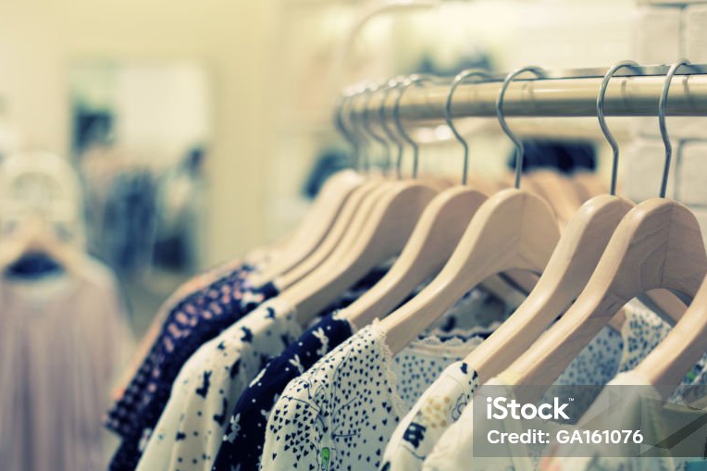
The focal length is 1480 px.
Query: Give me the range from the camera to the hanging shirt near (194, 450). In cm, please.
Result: Estimated at 131 cm.
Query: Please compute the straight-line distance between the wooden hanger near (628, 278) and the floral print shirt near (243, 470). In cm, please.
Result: approx 35 cm
